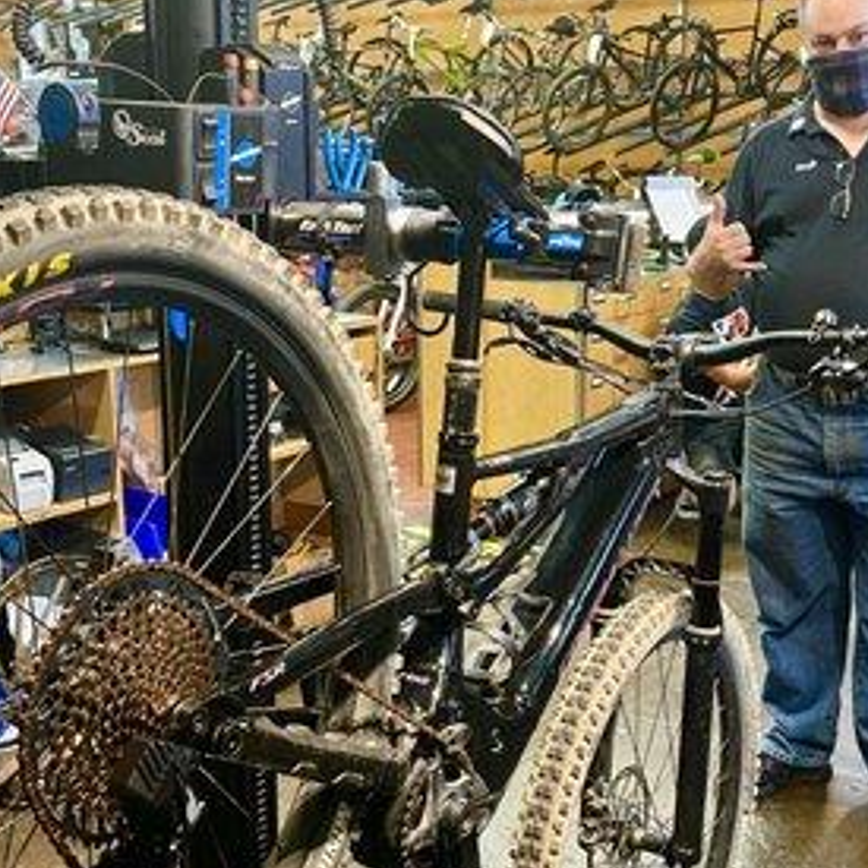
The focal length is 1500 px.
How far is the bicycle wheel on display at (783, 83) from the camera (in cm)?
762.1
